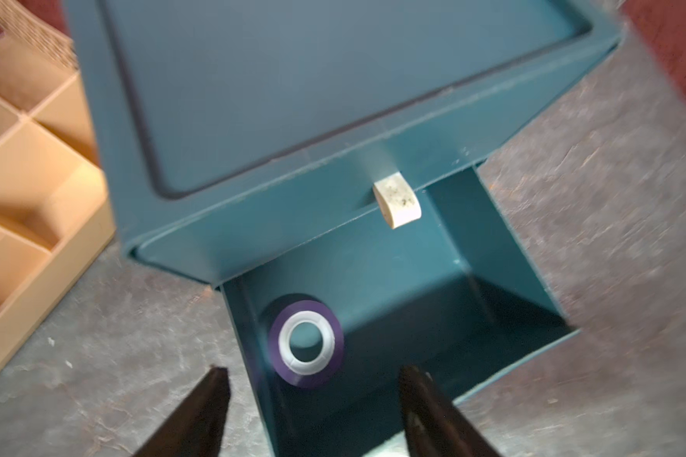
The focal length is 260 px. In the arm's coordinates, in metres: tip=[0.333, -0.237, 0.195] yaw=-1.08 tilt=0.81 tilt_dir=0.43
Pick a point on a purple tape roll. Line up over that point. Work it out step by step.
Purple tape roll: pixel (307, 374)
Spot straight below the gripper: (305, 353)
Offset right in the picture ≈ 0.002 m
Offset up in the picture ≈ -0.013 m
Picture right, in the arm's axes = (cos(yaw), sin(yaw)) = (cos(-1.08), sin(-1.08)) = (0.471, -0.882)
Picture up, in the arm's axes = (-sin(yaw), cos(yaw)) = (0.882, 0.471)
Move = offset right × picture right + offset up × picture up = 0.002 × (0.471, -0.882) + (-0.013) × (0.882, 0.471) = (-0.011, -0.008) m
New position = tip + move = (0.333, -0.237) + (-0.011, -0.008) = (0.322, -0.245) m
Distance to move = √((-0.011)² + (-0.008)²) = 0.014 m
Lined up before moving (within 0.02 m)? 0.014 < 0.02, so yes
